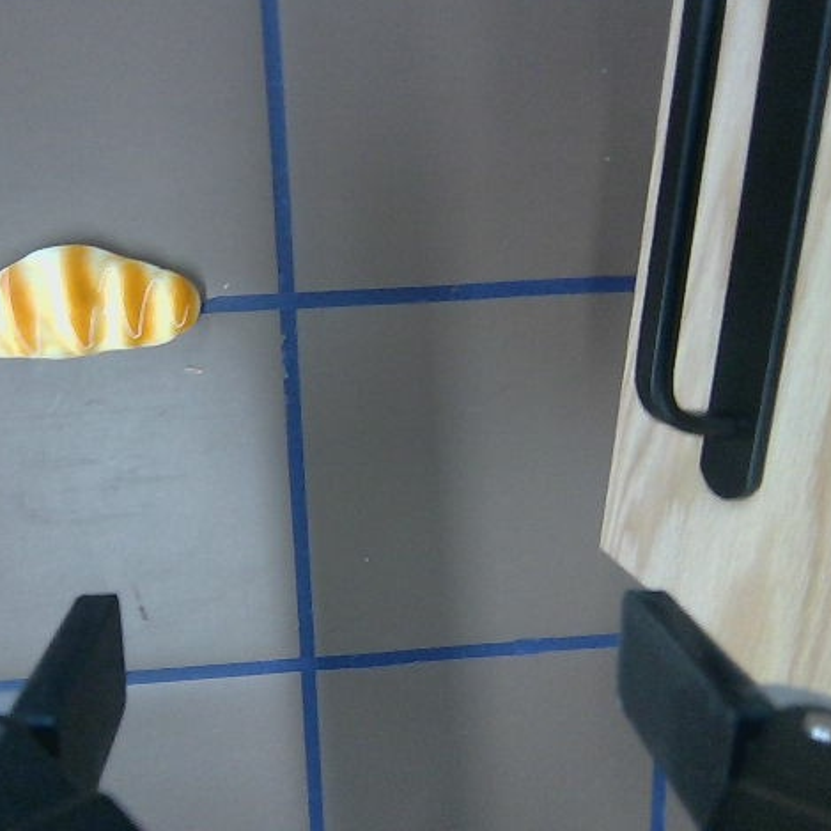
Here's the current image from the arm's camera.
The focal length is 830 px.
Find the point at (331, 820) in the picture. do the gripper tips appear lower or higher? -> higher
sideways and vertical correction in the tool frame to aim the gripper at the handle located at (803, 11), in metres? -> right: 0.129, up: 0.133
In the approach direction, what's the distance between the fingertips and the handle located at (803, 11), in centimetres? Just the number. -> 11.4
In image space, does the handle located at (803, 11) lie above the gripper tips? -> yes
